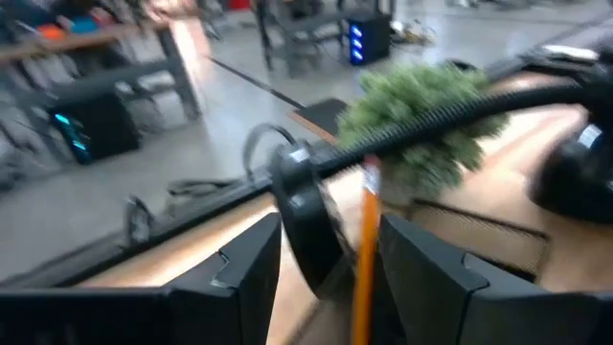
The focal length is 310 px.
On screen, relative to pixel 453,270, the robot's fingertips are higher.
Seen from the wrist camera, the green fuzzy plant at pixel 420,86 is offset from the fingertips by 9.0cm to the right.
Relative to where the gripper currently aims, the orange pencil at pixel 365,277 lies 2.4cm to the right and 6.5cm down.
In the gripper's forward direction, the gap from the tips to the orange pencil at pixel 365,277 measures 5.7cm.
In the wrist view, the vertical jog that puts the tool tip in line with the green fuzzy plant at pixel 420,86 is 3.5cm up.
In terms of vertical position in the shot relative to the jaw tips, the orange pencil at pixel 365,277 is further down.
